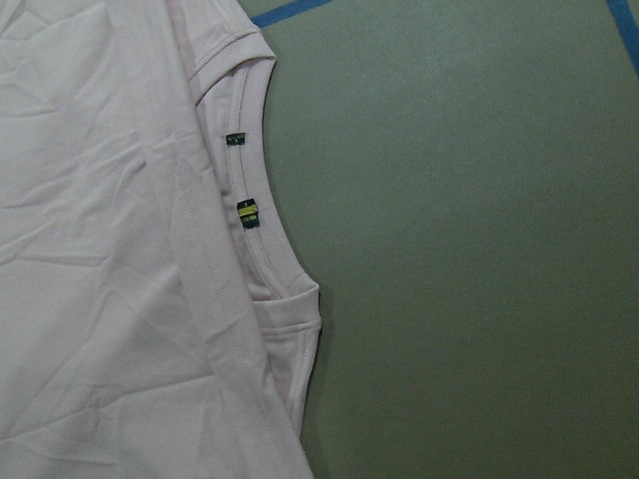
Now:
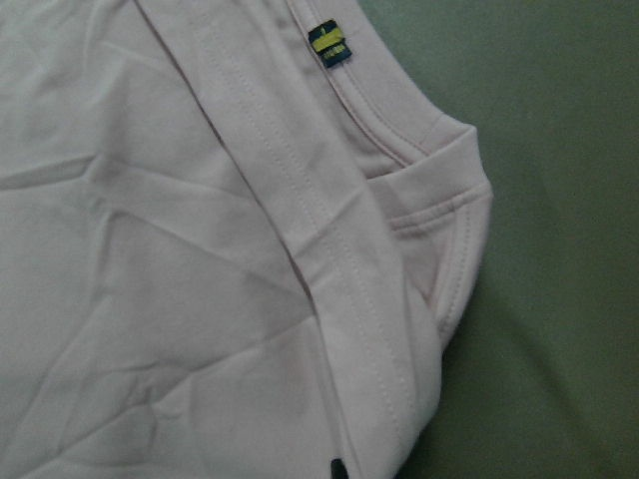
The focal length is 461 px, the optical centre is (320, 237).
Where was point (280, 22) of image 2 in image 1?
[223, 192]
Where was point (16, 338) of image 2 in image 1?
[40, 353]
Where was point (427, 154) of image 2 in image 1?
[290, 294]
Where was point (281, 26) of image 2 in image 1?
[223, 194]
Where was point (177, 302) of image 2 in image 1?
[129, 352]
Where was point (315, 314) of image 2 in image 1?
[202, 378]
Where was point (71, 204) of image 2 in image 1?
[87, 280]
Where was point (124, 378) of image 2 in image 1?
[90, 390]
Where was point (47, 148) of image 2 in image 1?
[83, 245]
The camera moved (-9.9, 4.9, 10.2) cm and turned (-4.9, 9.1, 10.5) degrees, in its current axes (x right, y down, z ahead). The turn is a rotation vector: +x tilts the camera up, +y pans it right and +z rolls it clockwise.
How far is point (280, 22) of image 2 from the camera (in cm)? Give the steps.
In image 1: (223, 192)
Lens distortion: small
With the camera's turn undone = (223, 192) rotated by (4.9, -9.1, -10.5) degrees = (131, 175)
Disparity in y = 175 - 22 = 153 px
Pixels from centre = 175 - 237 = -62 px
Depth = (focal length × move down - pixels from centre × move ahead) / disparity = (461 × 4.9 - (-62) × 10.2) / 153 = (2258.9 - (-632.4)) / 153 = 2891.3 / 153 = 18.9 cm
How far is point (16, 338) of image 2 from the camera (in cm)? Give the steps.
In image 1: (40, 353)
Lens distortion: small
With the camera's turn undone = (40, 353) rotated by (4.9, -9.1, -10.5) degrees = (-37, 383)
Disparity in x = -37 - 16 = -53 px
Pixels from centre = -37 - 320 = -357 px
Depth = (focal length × move right - pixels from centre × move ahead) / disparity = (461 × (-9.9) - (-357) × 10.2) / (-53) = (-4563.9 - (-3641.4)) / (-53) = -922.5 / (-53) = 17.4 cm
